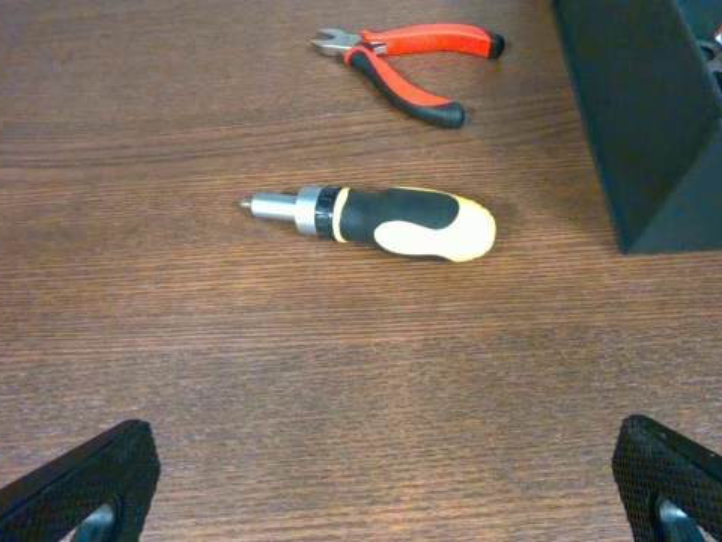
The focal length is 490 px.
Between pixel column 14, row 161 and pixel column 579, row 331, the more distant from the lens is pixel column 14, row 161.
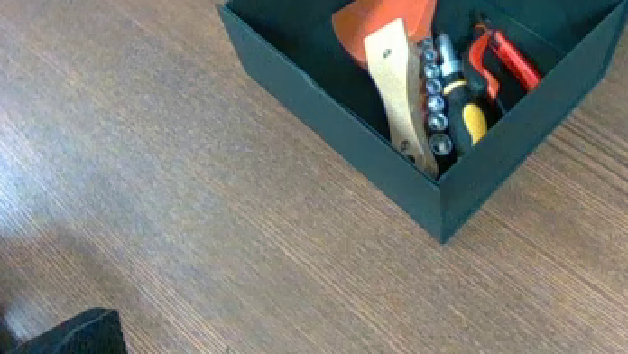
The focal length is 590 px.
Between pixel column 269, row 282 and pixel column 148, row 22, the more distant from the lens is pixel column 148, row 22.
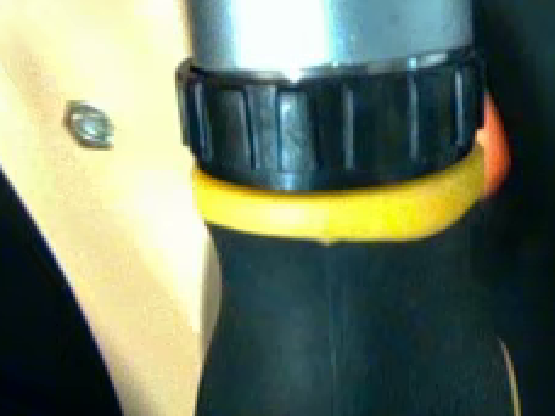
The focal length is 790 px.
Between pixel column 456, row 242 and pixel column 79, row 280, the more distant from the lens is pixel column 79, row 280.
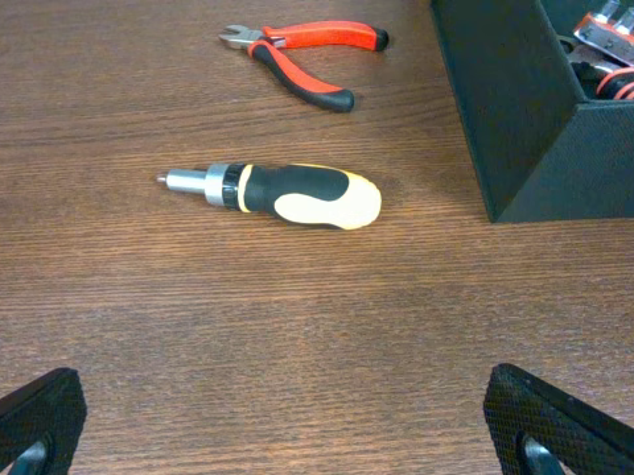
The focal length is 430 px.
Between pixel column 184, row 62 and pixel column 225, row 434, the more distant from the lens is pixel column 184, row 62.
